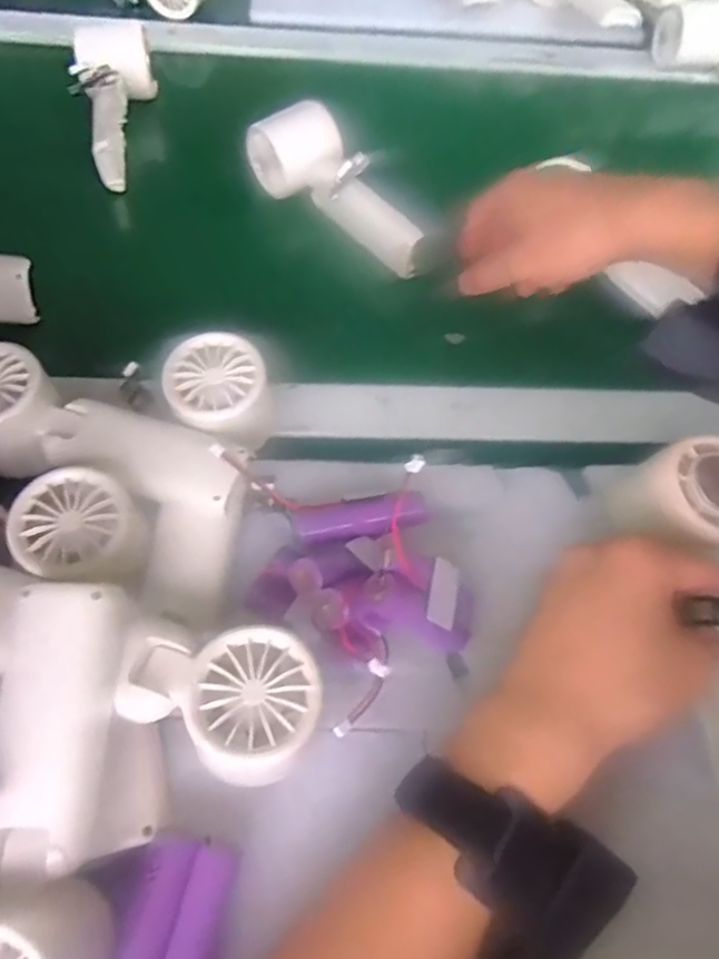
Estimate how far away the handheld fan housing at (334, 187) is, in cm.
46.3
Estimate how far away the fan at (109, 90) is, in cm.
50.0
